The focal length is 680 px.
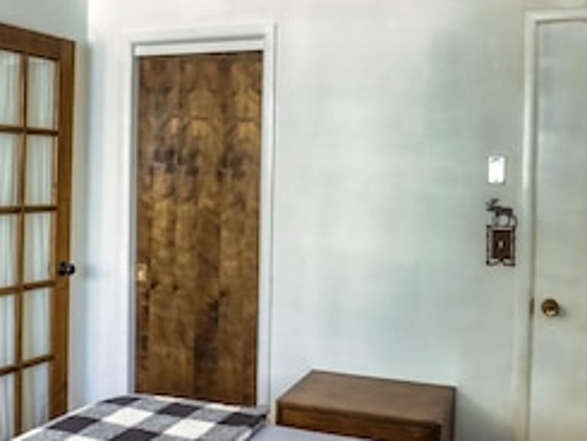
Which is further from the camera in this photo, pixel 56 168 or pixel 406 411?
pixel 56 168

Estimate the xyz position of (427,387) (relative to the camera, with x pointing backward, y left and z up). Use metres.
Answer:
(-2.92, -0.57, -0.69)

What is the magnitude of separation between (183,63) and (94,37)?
1.71 feet

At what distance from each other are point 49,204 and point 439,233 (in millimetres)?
1865

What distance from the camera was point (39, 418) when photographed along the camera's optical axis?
11.0 feet

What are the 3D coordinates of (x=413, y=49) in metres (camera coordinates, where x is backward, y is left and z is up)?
(-2.91, -0.52, 0.75)

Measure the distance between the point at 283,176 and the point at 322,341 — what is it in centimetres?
78

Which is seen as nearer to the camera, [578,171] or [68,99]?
[578,171]

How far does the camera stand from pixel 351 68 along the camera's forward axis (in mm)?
3021

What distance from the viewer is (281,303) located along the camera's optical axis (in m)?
3.22

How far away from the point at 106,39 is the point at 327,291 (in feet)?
5.67

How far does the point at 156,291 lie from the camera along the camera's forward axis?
3.53m

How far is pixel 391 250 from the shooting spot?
9.89ft

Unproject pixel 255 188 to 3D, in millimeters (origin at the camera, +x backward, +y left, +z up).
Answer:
(-3304, 185, 165)

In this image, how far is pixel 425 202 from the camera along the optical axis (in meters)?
2.94

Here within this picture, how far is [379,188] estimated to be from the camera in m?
3.01

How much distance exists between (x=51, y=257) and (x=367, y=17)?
1.90 metres

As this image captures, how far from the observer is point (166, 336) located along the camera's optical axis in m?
3.52

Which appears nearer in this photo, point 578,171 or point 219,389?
point 578,171

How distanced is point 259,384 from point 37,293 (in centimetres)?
116

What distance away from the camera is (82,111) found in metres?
3.50
